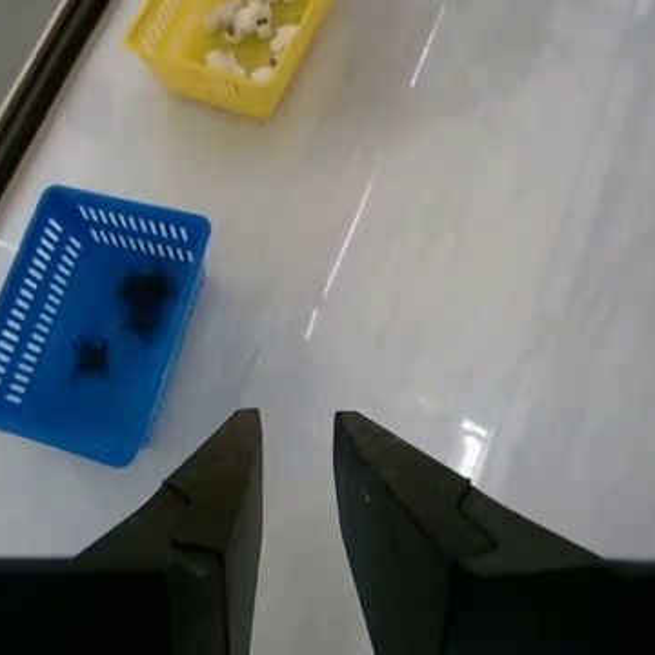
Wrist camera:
- How far away along the pointing direction is the yellow basket at (x=170, y=39) from the gripper fingertips in centimeters?
- 39 cm
- Would the hand remain short of the blue basket at (x=80, y=342) following a 10 cm forward move along its axis? Reply YES or NO.
- YES
- To point my fingers straight at the yellow basket at (x=170, y=39), up or down in my image?
- up
- Give the lateral move that would center the gripper on the blue basket at (x=80, y=342). [centimeters]
- 12 cm left
- Looking down from my wrist, is the yellow basket at (x=170, y=39) off to my left? Reply YES or NO.
- YES
